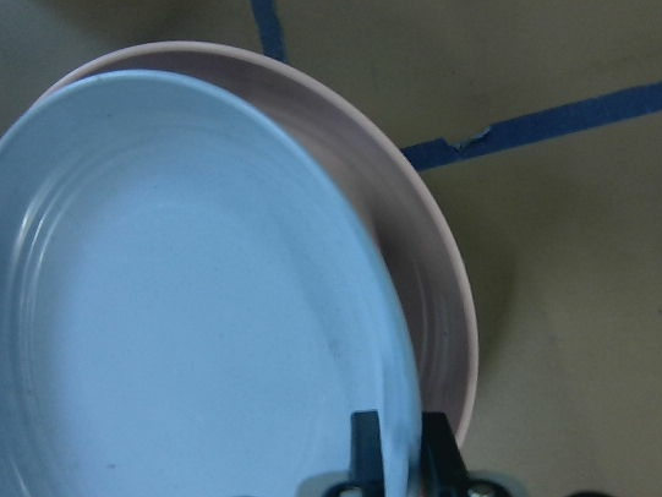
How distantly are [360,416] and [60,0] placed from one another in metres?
0.205

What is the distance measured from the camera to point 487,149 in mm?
196

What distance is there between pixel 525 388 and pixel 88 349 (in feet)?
0.567

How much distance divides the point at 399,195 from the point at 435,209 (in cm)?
1.4

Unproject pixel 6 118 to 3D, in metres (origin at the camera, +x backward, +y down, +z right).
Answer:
(-0.252, -0.057, -0.141)

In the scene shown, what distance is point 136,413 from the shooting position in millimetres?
231

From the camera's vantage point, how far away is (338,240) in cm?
18.3

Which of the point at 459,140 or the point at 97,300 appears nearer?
the point at 459,140

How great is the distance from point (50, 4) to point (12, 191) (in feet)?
0.267

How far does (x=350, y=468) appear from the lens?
5.15 inches

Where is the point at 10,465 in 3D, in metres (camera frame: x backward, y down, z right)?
(-0.232, 0.086, -0.127)

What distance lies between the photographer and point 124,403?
23.3 cm

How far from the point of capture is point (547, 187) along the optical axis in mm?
192

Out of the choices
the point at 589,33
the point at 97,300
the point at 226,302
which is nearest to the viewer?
the point at 589,33

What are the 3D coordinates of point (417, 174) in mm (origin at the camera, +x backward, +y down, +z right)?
(-199, -26, 31)

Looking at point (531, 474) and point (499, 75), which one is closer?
point (499, 75)

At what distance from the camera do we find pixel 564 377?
202mm

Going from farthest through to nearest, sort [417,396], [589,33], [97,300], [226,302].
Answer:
1. [97,300]
2. [226,302]
3. [589,33]
4. [417,396]

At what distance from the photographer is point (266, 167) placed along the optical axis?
0.619 ft

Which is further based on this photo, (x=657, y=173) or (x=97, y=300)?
(x=97, y=300)

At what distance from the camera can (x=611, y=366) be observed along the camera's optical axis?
19.7 centimetres

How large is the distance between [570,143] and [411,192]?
0.056m

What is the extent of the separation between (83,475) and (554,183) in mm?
218
